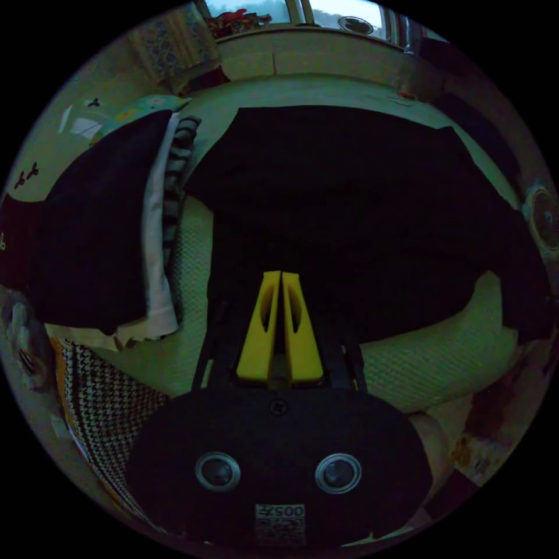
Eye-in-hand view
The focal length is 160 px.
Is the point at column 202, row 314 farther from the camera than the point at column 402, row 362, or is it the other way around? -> point at column 202, row 314
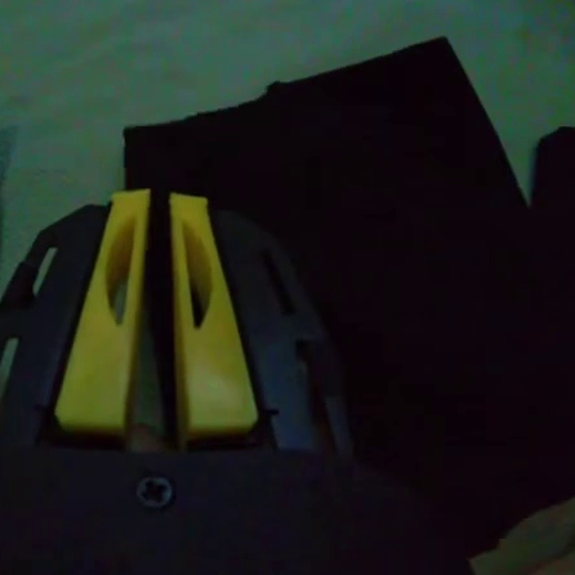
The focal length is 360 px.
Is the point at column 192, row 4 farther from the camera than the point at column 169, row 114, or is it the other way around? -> point at column 192, row 4
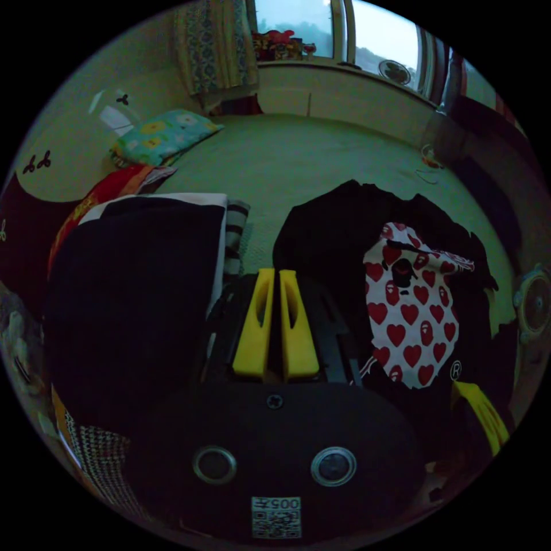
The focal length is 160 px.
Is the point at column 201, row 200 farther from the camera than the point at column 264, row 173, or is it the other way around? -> point at column 264, row 173
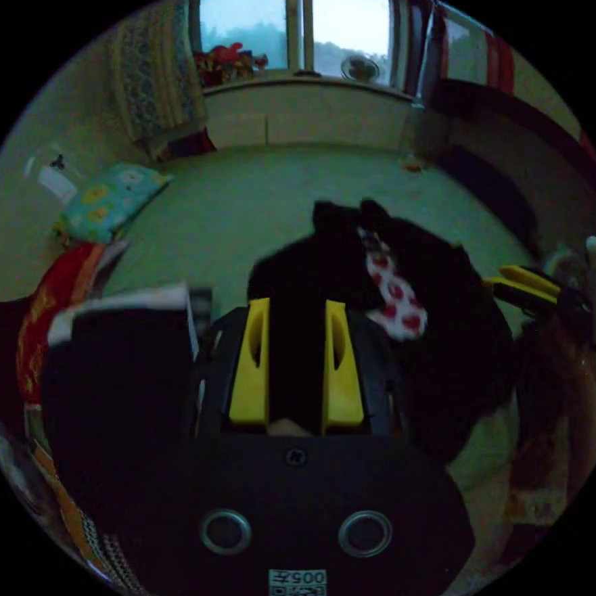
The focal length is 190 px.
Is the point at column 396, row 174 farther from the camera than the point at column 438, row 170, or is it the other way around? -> point at column 438, row 170
